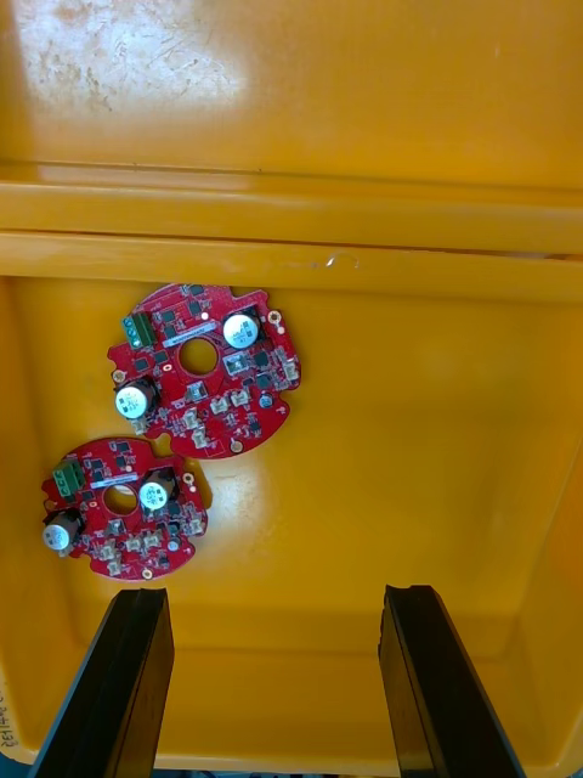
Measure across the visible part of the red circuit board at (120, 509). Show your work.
Actual size ≈ 9.0 cm
Endpoints: (48, 514), (202, 504)
Apparent size = √((202 - 48)² + (514 - 504)²) = 154 px
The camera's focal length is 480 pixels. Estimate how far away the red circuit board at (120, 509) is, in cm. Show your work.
Depth = focal length × actual size / apparent size = 480 × 9.0 / 154 = 28.1 cm
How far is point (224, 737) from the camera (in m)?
0.284
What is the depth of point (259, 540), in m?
0.290
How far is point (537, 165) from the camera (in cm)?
20.8
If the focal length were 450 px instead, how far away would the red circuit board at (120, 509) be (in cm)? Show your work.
Depth = focal length × actual size / apparent size = 450 × 9.0 / 154 = 26.3 cm
